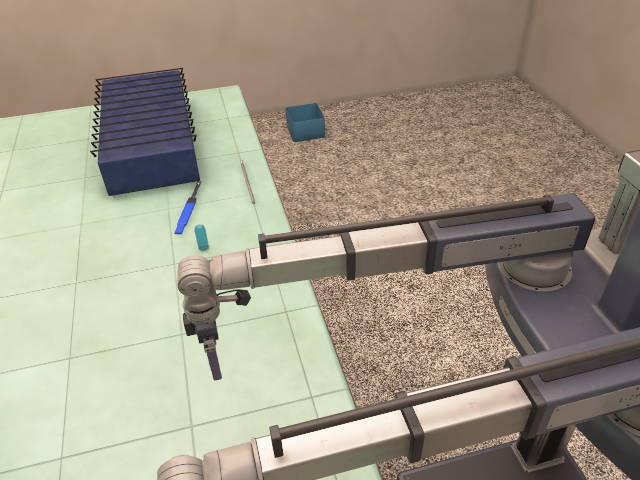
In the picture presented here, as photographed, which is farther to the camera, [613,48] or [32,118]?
[613,48]

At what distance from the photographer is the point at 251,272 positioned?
3.371 feet

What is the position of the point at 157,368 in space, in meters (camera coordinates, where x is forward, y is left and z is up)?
(1.518, 0.431, -0.341)

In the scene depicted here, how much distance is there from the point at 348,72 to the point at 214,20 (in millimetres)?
1009

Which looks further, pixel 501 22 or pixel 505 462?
pixel 501 22

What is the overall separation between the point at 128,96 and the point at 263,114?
1788mm

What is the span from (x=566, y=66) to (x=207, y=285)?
365.9cm

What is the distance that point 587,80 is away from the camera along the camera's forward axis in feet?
12.228

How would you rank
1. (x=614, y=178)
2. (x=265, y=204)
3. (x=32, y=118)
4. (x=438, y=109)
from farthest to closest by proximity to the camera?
(x=438, y=109), (x=614, y=178), (x=32, y=118), (x=265, y=204)

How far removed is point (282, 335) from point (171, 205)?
74.9 centimetres

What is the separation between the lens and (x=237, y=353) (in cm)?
154.8

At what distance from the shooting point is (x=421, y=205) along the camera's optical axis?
3254 millimetres

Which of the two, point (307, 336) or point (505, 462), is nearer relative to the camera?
point (307, 336)

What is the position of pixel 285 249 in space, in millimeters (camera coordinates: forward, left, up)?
(1061, 64, -18)

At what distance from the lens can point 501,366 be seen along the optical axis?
2.400m

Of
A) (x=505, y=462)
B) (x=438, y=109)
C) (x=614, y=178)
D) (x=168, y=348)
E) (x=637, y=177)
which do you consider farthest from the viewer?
(x=438, y=109)

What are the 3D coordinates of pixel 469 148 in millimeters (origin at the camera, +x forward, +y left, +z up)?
(3698, -966, 591)

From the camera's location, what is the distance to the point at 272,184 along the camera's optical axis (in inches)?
84.58

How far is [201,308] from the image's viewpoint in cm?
106.5

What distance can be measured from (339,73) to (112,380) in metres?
3.098

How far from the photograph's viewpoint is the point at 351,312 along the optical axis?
104.40 inches

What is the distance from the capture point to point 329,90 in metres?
4.149

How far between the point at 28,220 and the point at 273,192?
86.8 cm
